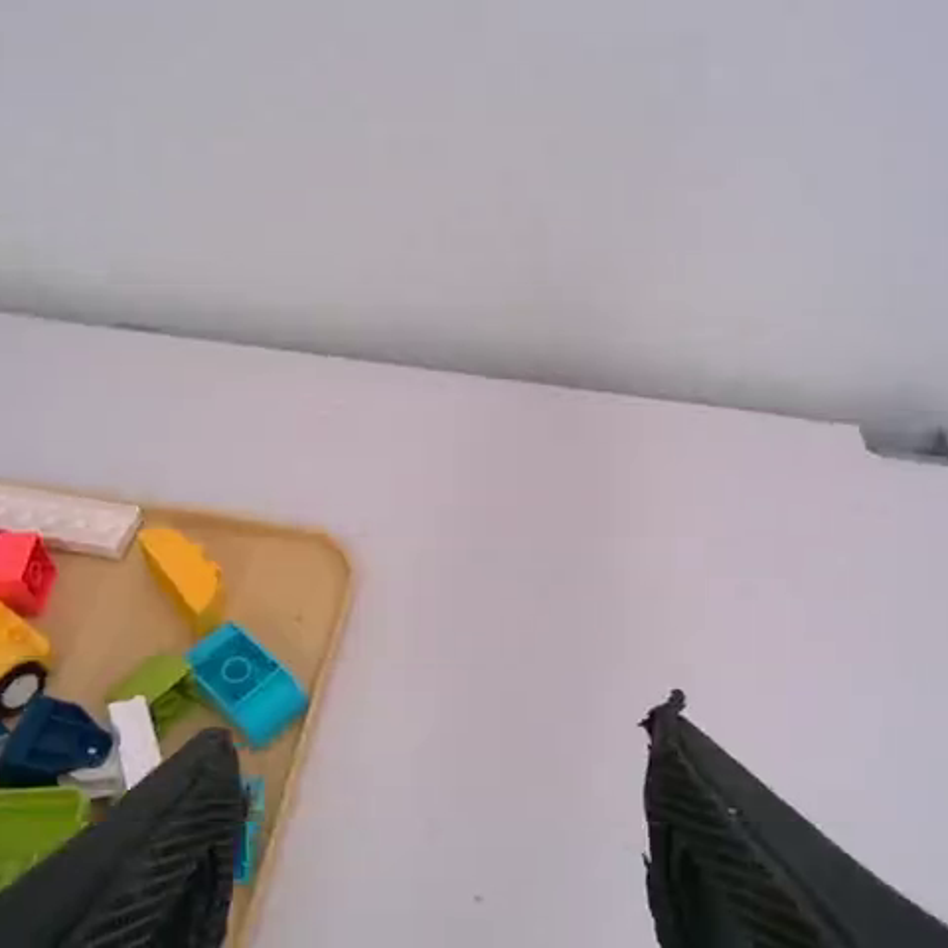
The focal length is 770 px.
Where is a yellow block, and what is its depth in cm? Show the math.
Location: (182, 571)
Opposite edges: (155, 528), (222, 621)
Size in pixels = √((222 - 155)² + (621 - 528)²) = 115 px
Actual size ≈ 6.1 cm
Depth = focal length × actual size / size in pixels = 770 × 6.1 / 115 = 40.8 cm
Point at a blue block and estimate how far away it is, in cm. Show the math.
Location: (236, 672)
Opposite edges: (203, 640), (285, 725)
Size in pixels = √((285 - 203)² + (725 - 640)²) = 118 px
Actual size ≈ 5.8 cm
Depth = focal length × actual size / size in pixels = 770 × 5.8 / 118 = 37.8 cm
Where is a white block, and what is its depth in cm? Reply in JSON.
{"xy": [81, 524], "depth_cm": 43.0}
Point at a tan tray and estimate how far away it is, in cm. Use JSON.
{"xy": [109, 617], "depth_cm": 40.1}
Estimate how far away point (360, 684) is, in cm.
38.5
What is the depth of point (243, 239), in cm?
54.6
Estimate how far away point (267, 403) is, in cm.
53.1
